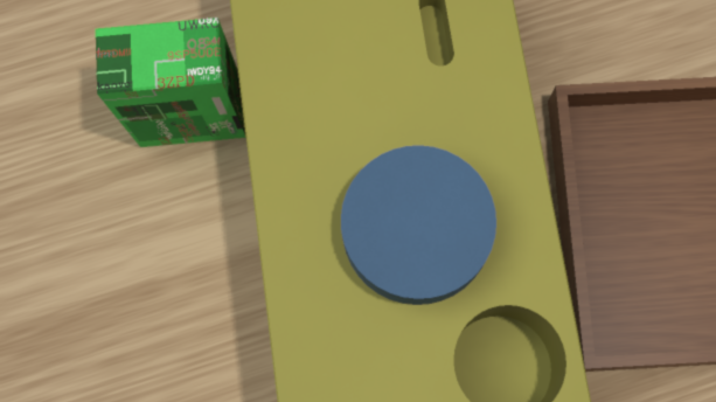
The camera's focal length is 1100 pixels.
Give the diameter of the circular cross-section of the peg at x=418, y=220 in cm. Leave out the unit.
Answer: 5.0
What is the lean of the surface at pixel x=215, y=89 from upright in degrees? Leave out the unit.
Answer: 0
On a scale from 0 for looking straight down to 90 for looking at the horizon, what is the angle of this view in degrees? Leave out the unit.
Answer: 12
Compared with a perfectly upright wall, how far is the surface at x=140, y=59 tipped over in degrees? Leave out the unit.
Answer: 90
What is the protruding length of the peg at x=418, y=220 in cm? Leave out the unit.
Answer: 1.7
